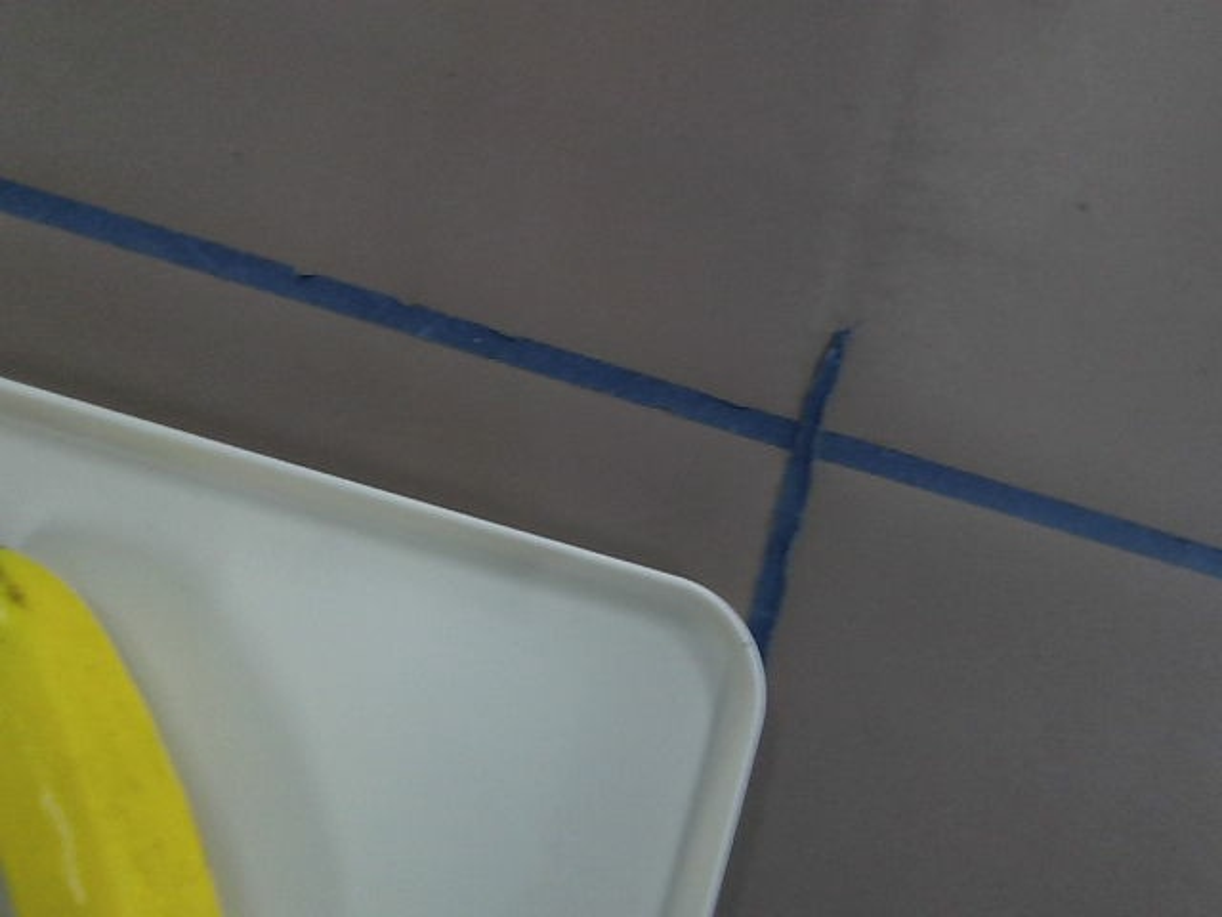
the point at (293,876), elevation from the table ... 0.0 cm.
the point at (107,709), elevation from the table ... 2.6 cm.
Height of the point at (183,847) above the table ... 2.2 cm.
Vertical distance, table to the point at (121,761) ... 2.8 cm.
